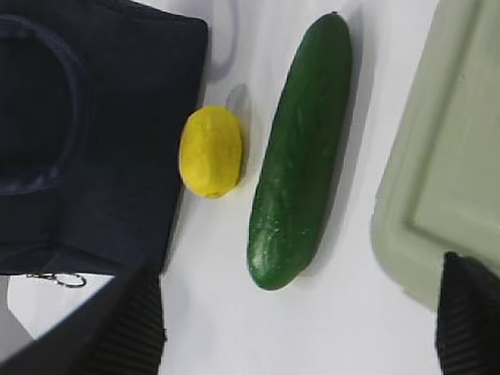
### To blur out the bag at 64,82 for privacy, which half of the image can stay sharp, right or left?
right

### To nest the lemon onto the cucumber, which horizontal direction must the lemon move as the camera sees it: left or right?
right

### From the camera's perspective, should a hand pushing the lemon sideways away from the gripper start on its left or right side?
right

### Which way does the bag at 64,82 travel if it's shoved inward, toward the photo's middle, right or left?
right

